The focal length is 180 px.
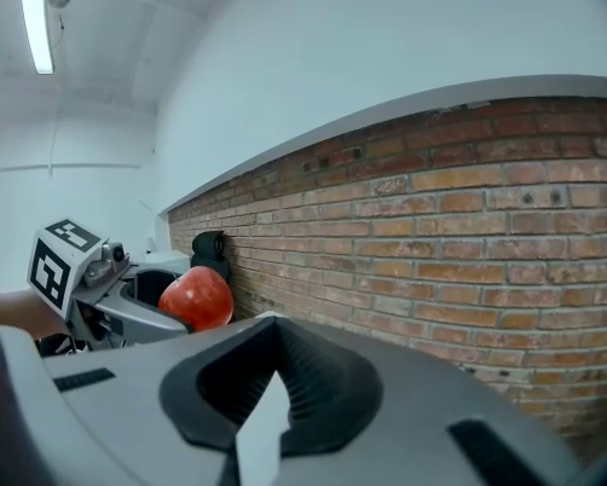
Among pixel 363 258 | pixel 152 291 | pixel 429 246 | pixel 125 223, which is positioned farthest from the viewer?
pixel 125 223

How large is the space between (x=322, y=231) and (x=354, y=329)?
351 mm

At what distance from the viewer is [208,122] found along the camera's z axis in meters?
0.772

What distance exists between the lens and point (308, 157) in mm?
611

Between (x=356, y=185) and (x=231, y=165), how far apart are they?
504 mm

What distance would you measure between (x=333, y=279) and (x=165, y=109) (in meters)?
2.463

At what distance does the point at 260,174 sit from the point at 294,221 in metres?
0.289

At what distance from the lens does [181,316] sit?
138 millimetres

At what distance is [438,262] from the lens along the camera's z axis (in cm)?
41.8

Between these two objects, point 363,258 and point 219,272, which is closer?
point 363,258

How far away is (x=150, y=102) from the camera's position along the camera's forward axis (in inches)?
61.71

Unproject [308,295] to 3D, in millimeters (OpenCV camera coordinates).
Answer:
(22, 203, 695)

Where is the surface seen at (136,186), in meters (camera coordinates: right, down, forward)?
(-2.115, -0.691, 1.712)

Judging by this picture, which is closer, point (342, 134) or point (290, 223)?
point (342, 134)

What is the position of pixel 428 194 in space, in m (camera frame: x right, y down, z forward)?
(0.320, -0.119, 0.411)

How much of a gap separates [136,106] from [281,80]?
2.795 meters

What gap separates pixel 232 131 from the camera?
2.118ft

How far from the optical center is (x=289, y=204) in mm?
698

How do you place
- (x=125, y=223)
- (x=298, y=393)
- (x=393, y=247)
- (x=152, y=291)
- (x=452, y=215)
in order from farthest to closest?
(x=125, y=223)
(x=393, y=247)
(x=452, y=215)
(x=152, y=291)
(x=298, y=393)

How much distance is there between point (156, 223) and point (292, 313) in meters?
2.219

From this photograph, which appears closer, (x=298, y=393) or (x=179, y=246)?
(x=298, y=393)

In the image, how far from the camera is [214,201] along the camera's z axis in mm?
1087

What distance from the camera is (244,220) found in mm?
893
